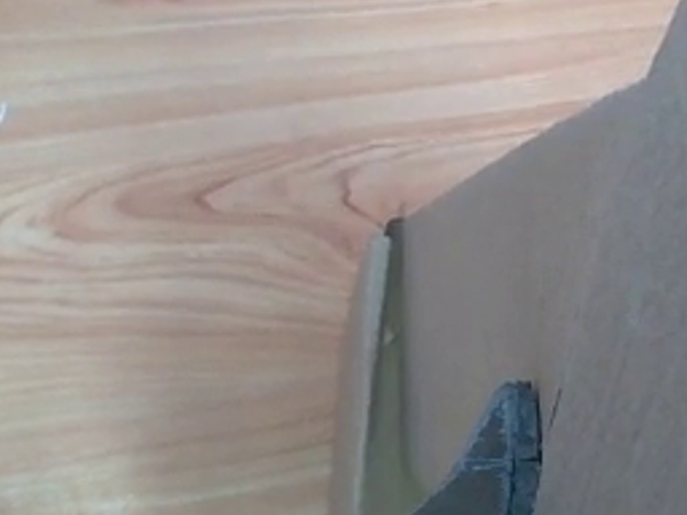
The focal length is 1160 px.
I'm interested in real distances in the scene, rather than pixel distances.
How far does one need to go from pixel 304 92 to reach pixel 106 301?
8.7 centimetres

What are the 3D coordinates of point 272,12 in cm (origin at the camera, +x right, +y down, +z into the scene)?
(-2.0, -7.5, 36.4)

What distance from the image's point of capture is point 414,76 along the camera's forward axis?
363 mm

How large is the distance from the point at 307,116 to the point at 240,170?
27mm

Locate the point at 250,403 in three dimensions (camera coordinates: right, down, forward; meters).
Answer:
(-0.023, 0.038, 0.311)

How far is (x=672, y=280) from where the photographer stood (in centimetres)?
9.3

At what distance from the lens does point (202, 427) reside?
307mm

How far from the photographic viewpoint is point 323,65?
360 millimetres

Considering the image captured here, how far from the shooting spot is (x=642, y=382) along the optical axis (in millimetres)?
93

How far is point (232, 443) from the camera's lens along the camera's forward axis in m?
0.306

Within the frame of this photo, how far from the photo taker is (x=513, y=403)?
136 mm

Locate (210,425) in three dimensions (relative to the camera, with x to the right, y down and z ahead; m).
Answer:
(-0.033, 0.043, 0.307)

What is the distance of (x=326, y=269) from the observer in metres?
0.331

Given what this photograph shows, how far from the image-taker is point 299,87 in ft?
1.163
